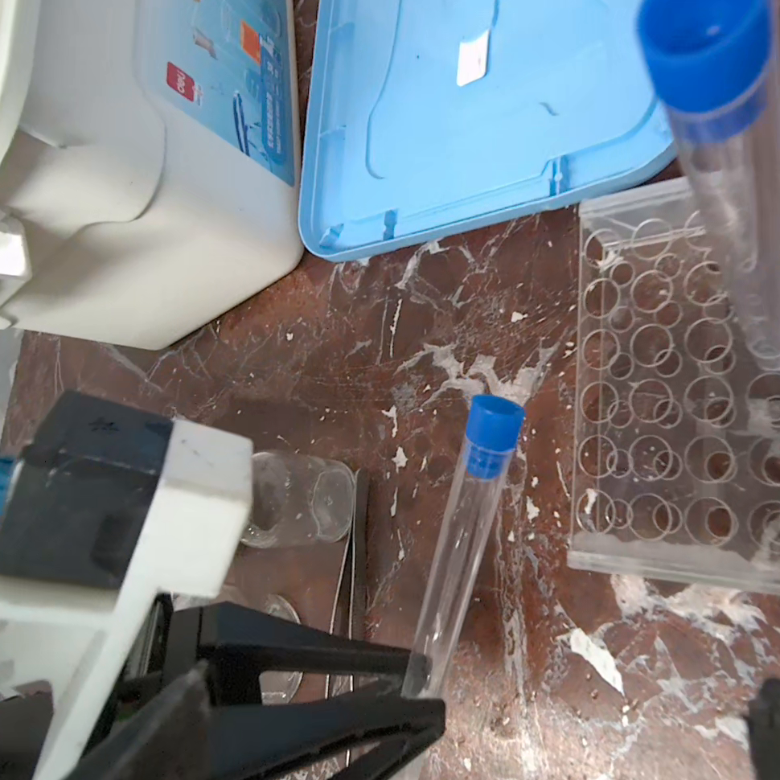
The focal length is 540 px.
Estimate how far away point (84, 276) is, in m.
0.320
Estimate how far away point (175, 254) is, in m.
0.319
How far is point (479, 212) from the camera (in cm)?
28.3
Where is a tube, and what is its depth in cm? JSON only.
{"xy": [494, 422], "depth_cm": 15.4}
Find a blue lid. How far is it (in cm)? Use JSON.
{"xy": [704, 20], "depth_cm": 6.8}
